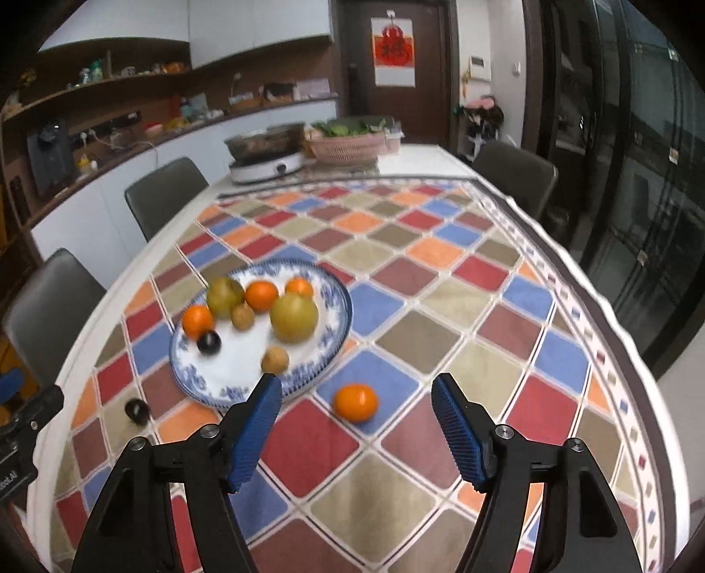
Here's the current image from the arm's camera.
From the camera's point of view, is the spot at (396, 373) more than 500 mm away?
No.
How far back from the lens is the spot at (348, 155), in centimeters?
Approx. 65.8 cm.
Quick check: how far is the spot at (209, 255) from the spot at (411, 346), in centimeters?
Approx. 37.5 cm.
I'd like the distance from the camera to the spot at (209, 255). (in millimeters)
Approx. 425 mm.
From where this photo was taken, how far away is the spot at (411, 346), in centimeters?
Approx. 26.3 cm.
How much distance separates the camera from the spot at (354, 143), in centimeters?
Approx. 62.0 cm.
